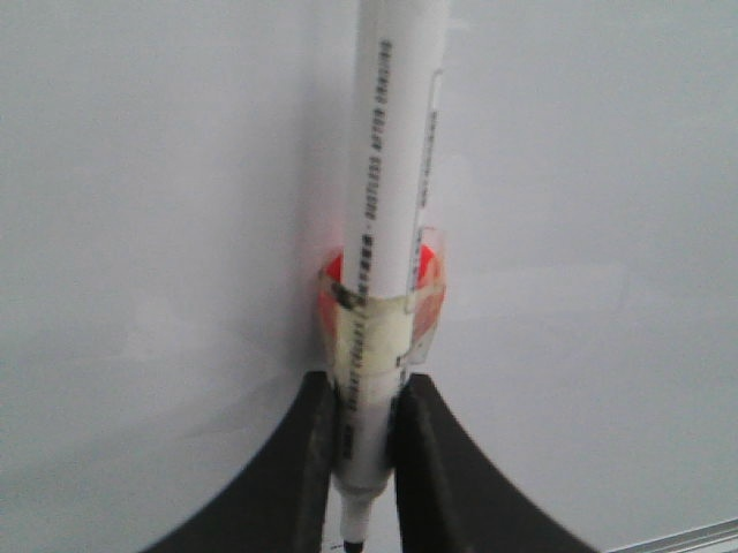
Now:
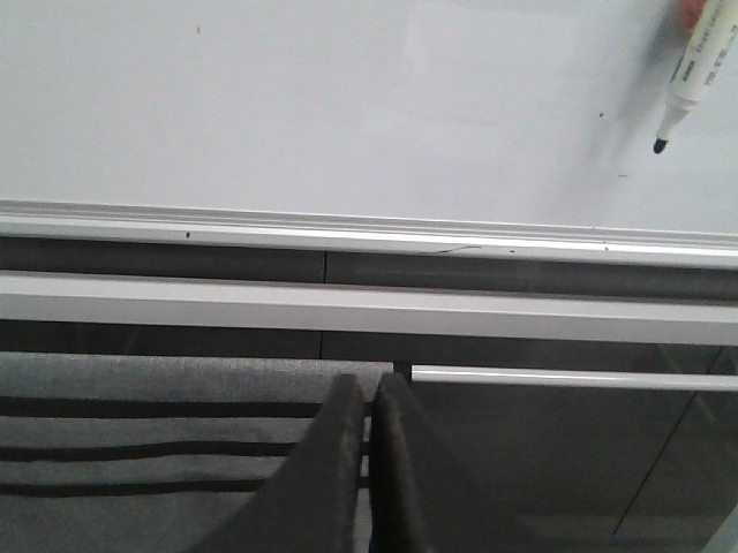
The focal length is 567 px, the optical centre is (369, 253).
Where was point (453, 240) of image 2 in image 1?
out of view
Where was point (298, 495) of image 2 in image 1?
on the gripper
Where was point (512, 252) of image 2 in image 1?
out of view
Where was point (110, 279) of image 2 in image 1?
out of view
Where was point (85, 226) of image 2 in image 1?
out of view
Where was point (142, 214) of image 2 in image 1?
out of view
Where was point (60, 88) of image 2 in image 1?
out of view
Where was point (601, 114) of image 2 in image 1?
hidden
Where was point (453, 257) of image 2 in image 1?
out of view
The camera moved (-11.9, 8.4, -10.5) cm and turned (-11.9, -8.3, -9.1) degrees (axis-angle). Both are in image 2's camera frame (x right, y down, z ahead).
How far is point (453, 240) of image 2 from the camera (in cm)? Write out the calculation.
Same point in image 1: out of view, so can't triangulate
Depth by eye ≈ 29.4 cm
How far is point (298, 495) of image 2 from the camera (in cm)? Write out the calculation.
Same point in image 1: it moves with the camera, so can't triangulate
Depth by eye ≈ 7.1 cm
